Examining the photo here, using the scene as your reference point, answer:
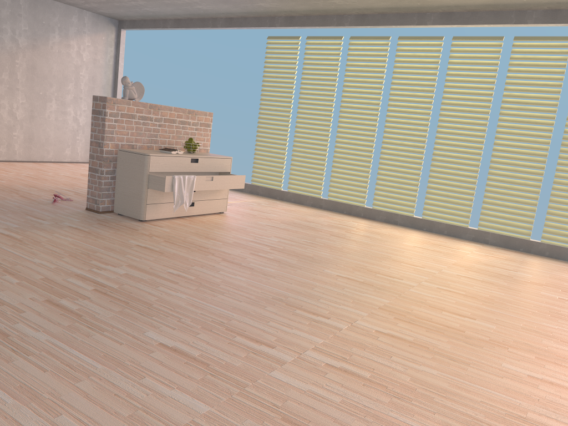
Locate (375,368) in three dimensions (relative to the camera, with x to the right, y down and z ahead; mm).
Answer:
(390, 665, 2101)

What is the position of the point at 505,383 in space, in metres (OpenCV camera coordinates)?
(0.95, 0.73, 2.12)

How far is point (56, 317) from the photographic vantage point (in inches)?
87.3

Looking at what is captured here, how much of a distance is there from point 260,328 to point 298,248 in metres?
1.80

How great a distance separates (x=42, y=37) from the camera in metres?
7.43

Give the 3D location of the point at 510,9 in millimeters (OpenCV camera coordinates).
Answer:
(2342, -2107, 5083)

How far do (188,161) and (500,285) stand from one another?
2922 millimetres

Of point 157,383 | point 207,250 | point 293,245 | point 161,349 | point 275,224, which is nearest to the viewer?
point 157,383

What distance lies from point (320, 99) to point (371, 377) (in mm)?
4944

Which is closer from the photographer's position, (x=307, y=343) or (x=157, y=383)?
(x=157, y=383)

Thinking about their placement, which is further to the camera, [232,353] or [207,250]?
[207,250]

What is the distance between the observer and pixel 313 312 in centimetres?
268

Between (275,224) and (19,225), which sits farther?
(275,224)

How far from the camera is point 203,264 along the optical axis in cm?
333

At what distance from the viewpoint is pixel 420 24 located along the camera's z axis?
18.5 ft

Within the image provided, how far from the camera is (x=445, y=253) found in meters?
4.64

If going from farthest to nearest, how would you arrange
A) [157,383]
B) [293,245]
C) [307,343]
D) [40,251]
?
[293,245], [40,251], [307,343], [157,383]

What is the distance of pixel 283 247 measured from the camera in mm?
4103

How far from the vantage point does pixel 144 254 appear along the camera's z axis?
133 inches

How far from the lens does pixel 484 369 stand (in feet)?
7.30

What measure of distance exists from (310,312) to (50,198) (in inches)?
135

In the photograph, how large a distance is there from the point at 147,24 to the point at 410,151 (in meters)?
4.97

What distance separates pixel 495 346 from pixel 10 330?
89.3 inches
